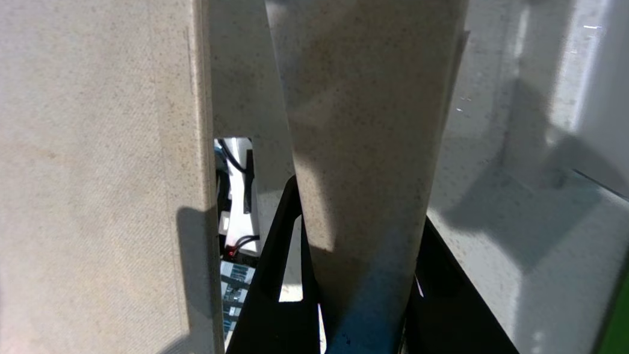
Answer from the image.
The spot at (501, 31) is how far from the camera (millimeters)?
242 mm

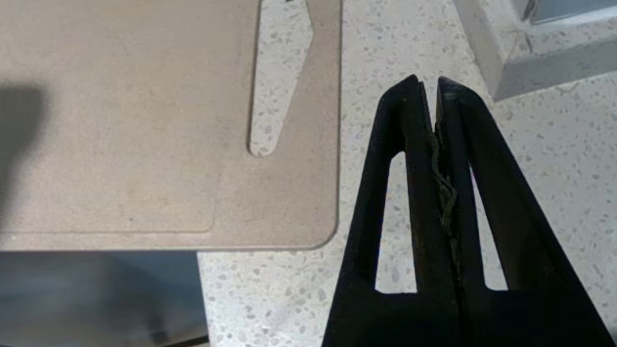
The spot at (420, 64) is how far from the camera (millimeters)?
355 mm

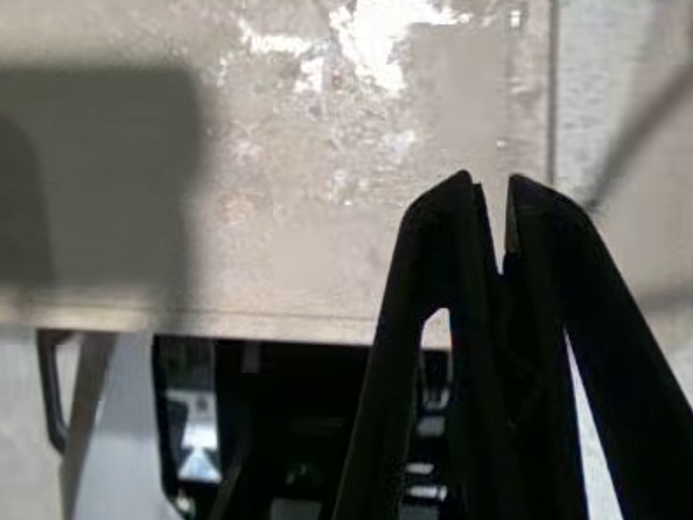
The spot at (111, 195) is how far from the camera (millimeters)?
398 mm

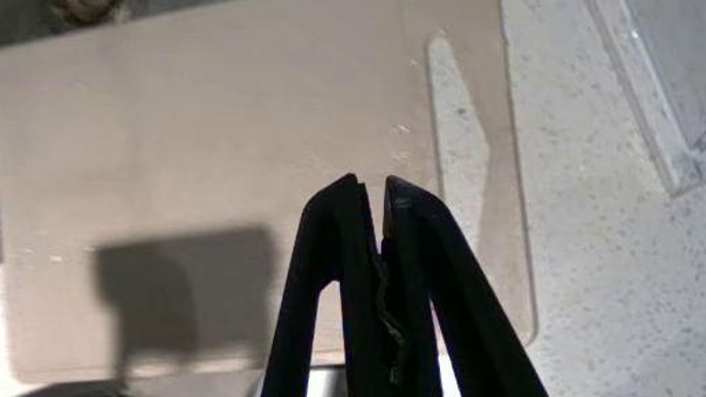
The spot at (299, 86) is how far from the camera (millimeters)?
599 mm

